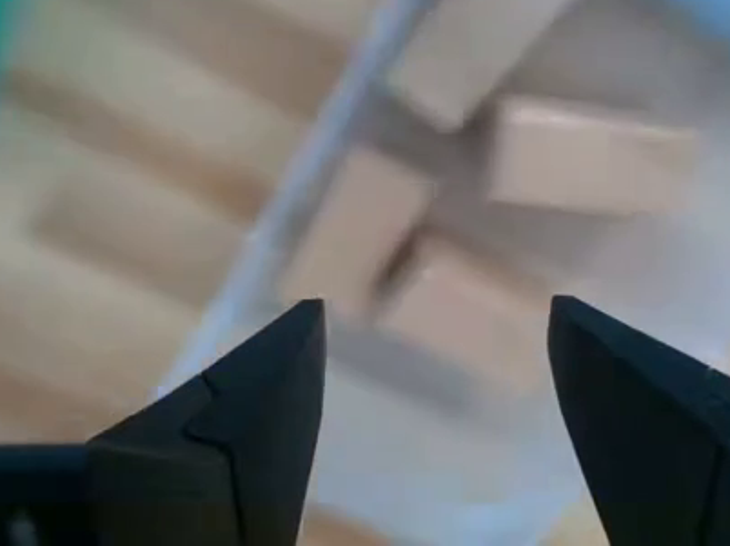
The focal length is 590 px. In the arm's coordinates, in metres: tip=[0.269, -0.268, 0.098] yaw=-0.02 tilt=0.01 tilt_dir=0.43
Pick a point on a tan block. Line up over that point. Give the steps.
Tan block: at (378, 195)
Going straight down, the gripper lands at: (416, 178)
Error right in the picture ≈ -0.013 m
Error up in the picture ≈ -0.005 m
Picture right, in the arm's axes = (cos(yaw), sin(yaw)) = (cos(-0.02), sin(-0.02)) = (1.000, -0.020)
Picture up, in the arm's axes = (-sin(yaw), cos(yaw)) = (0.020, 1.000)
Move = error right * picture right + error up * picture up = -0.013 * (1.000, -0.020) + (-0.005) * (0.020, 1.000) = (-0.013, -0.005) m
Goal = tip + move = (0.269, -0.268) + (-0.013, -0.005) = (0.256, -0.273) m
Length of the move = sqrt((-0.013)^2 + (-0.005)^2) = 0.014 m
Lined up before moving (within 0.02 m)? 0.014 < 0.02, so yes
